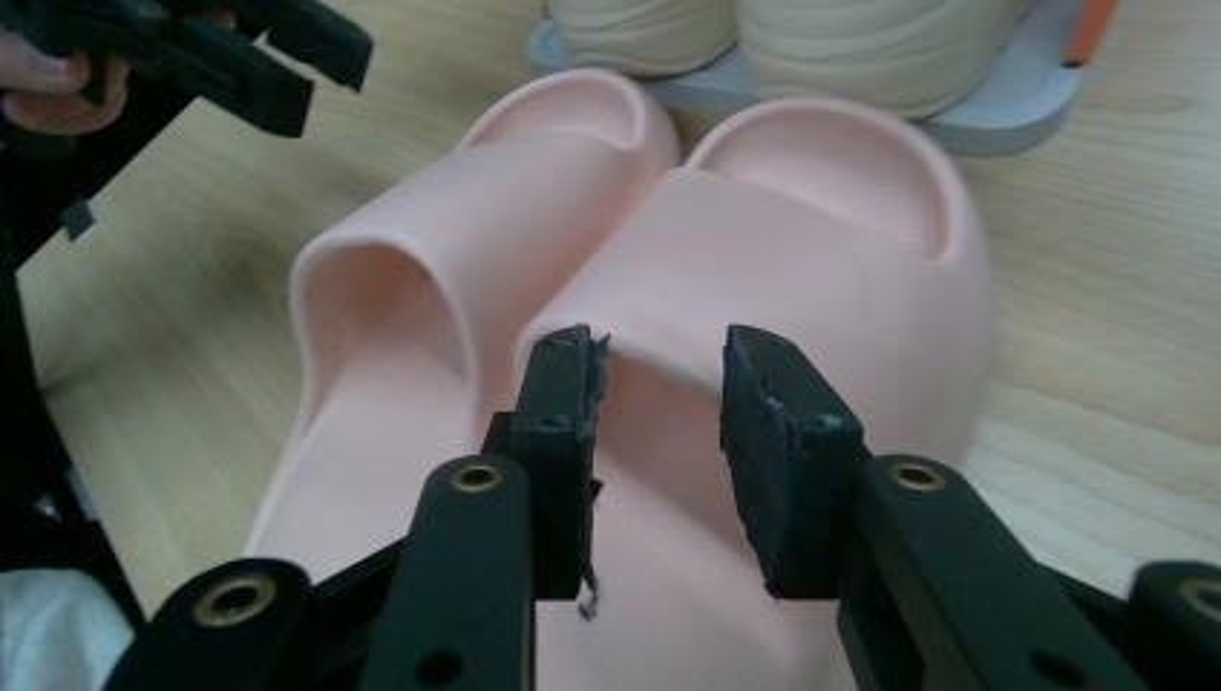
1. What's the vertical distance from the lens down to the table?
186 mm
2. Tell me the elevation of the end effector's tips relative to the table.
88 mm
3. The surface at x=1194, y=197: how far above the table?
0 mm
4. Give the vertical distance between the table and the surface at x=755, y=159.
31 mm
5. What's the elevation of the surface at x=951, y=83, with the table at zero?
25 mm
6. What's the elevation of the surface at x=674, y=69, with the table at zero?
19 mm
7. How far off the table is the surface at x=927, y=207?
32 mm
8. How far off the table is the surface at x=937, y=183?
36 mm
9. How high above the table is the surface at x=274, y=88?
99 mm
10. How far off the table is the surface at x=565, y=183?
51 mm
